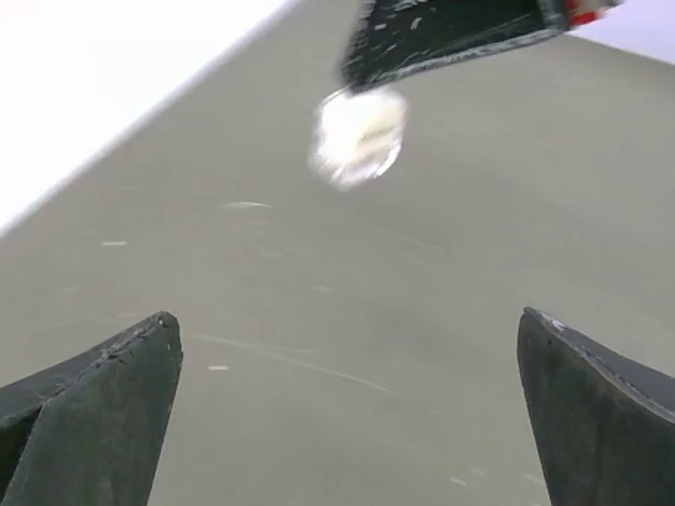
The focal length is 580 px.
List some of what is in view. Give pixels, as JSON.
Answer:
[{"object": "small clear bottle", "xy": [358, 139]}]

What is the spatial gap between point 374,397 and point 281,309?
0.12 meters

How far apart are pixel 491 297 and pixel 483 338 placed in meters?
0.04

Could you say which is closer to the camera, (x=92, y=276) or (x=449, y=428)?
(x=449, y=428)

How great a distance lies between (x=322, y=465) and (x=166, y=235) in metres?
0.28

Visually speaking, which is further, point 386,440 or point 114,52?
point 114,52

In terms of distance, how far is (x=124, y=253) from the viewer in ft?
1.87

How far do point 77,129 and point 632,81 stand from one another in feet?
2.11

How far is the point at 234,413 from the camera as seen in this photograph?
0.46 m

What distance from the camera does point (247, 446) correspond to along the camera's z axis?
443 millimetres

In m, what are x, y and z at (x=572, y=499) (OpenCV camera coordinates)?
(0.046, 0.048, 0.112)

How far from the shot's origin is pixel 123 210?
1.982ft

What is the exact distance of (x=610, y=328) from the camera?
0.47 m

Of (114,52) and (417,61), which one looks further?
(114,52)

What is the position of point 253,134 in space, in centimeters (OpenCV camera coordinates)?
(-9.6, -13.4, 65.6)

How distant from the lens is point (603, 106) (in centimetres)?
63.6

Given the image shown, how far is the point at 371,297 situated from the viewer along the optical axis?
51.4cm

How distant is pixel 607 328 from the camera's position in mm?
475
